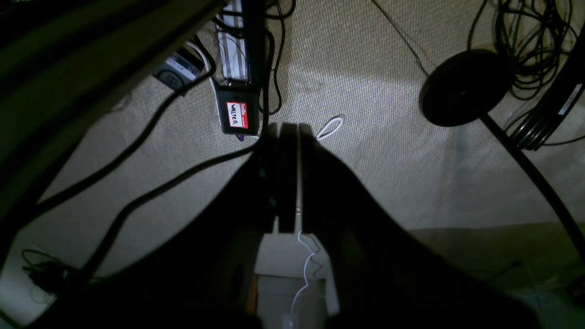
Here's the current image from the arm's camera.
Which one is more in the foreground, the spot at column 99, row 241 or the labelled black box seen at column 237, row 114?
(A) the labelled black box seen at column 237, row 114 (B) the spot at column 99, row 241

A

Report the depth value at the spot at column 491, row 209.
(A) 100 cm (B) 175 cm

A

What distance is the spot at column 136, row 236 from the camera at?
(A) 58 cm (B) 115 cm

B

For this image, determine the depth of the spot at column 54, row 216.
(A) 103 cm (B) 55 cm (C) 29 cm

A

Depth of the spot at column 261, row 309 from the viewer?
(A) 71 cm (B) 286 cm (C) 142 cm (D) 35 cm

C

Which sits further from the lens, the spot at column 273, row 292 or the spot at column 217, row 159?
(A) the spot at column 273, row 292 (B) the spot at column 217, row 159

A

Between the spot at column 99, row 241 and the labelled black box seen at column 237, row 114, how far is it?
(A) 106 cm (B) 180 cm

A

